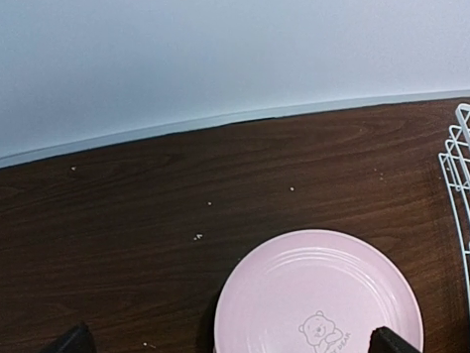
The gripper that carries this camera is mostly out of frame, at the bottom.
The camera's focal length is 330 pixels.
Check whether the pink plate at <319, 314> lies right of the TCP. yes
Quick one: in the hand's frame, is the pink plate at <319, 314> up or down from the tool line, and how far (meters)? down 0.15
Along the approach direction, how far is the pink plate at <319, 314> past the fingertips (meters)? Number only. 0.15
